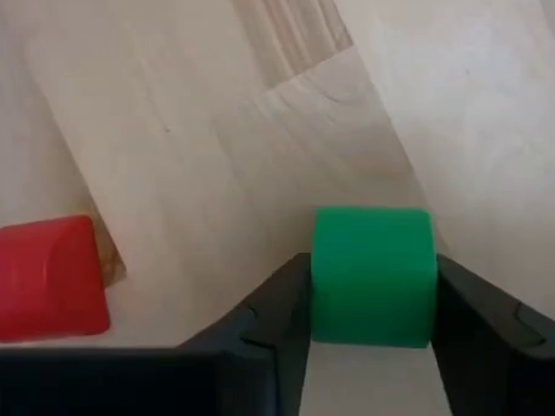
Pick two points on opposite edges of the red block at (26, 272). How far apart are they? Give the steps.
Physical span ≈ 3.1 cm
Opposite edges: (19, 225), (37, 339)
Span in pixels = sqrt((37 - 19)^2 + (339 - 225)^2) = 115 px
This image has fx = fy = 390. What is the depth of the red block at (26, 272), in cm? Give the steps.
Depth = focal length * physical span / span in pixels = 390 * 3.1 / 115 = 10.5 cm
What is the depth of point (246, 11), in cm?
10.2
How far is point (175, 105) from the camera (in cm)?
10.6
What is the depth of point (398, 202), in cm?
10.2
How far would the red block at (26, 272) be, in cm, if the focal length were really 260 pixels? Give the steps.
Depth = focal length * physical span / span in pixels = 260 * 3.1 / 115 = 7.0 cm
